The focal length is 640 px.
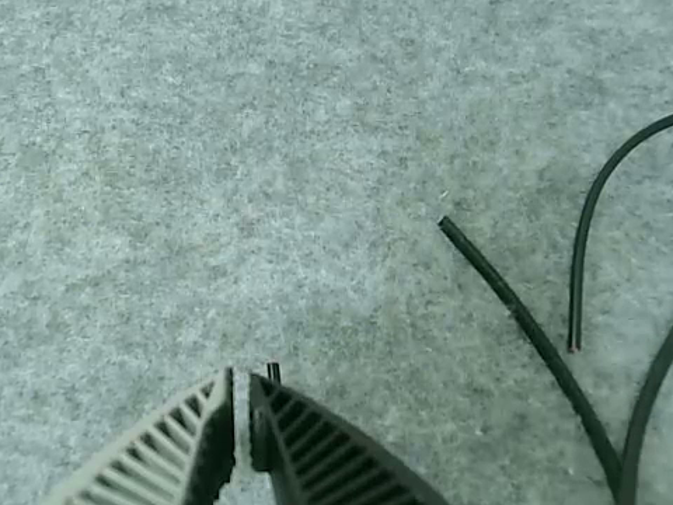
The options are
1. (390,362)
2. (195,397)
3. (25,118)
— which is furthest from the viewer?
(25,118)

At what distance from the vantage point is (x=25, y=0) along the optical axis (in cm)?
21.8

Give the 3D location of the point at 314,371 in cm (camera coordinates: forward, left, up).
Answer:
(17.9, 0.6, -3.4)

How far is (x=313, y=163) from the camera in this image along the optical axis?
0.20 metres

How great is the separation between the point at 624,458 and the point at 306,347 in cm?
9.0

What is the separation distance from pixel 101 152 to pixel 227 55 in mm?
53

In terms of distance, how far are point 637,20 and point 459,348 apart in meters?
0.13

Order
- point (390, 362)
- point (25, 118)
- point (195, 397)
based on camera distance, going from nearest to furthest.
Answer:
point (195, 397)
point (390, 362)
point (25, 118)

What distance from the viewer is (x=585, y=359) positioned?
7.26 inches

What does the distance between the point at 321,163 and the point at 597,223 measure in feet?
0.28

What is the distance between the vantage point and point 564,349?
0.18 m

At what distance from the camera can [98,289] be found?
0.604 feet

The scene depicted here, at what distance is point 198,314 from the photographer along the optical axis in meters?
0.18

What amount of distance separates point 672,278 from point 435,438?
85 millimetres

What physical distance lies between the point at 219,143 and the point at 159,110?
23 millimetres

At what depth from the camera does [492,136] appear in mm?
208

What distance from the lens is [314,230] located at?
7.66 inches

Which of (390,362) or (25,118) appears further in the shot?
(25,118)

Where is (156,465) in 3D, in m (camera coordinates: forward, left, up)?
(0.093, 0.027, -0.032)

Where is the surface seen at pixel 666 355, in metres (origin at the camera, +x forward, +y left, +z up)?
(0.185, -0.092, -0.029)

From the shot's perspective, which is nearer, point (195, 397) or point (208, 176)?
point (195, 397)

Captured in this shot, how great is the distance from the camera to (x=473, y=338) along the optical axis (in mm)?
185
